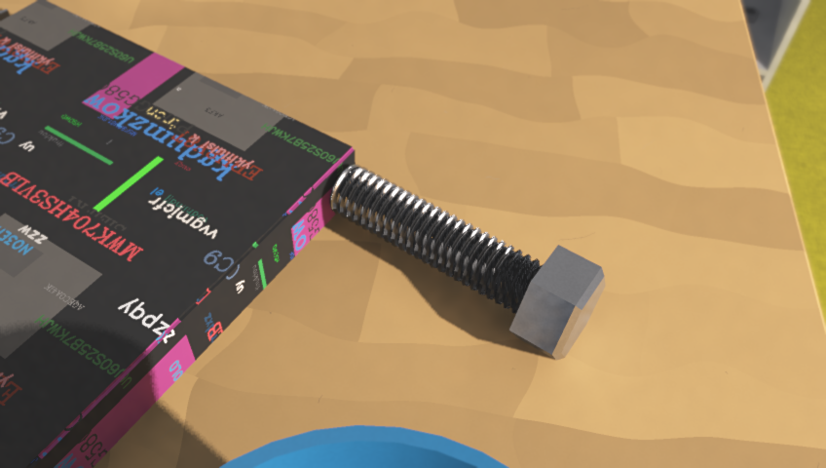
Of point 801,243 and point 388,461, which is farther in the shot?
point 801,243

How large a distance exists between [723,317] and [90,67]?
25.6 cm

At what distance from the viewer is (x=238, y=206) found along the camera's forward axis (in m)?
0.256

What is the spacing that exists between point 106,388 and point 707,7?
332 millimetres

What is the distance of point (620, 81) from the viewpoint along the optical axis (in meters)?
0.344

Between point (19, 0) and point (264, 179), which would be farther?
point (19, 0)

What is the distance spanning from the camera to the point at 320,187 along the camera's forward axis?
26.7cm

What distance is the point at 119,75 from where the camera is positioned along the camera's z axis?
11.72 inches

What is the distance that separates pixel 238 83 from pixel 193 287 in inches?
5.14

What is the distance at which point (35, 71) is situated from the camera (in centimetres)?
29.8

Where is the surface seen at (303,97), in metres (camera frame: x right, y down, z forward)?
(-0.048, -0.059, 0.329)

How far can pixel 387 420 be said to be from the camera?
0.233m

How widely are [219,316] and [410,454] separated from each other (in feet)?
0.411

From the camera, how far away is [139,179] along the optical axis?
0.859ft

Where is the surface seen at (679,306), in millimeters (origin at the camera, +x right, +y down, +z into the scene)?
(93, 25, 264)

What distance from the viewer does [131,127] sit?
27.9 cm

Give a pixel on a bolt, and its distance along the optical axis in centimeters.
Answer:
(478, 259), 24.6 centimeters
